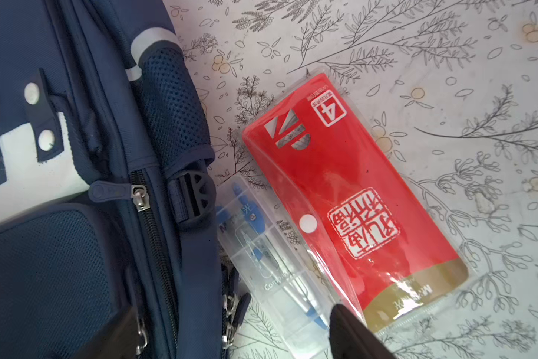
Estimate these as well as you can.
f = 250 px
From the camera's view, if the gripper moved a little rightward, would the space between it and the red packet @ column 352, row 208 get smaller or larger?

smaller

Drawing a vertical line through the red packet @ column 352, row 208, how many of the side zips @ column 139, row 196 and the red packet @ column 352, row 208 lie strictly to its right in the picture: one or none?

none

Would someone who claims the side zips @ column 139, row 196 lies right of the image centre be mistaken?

yes

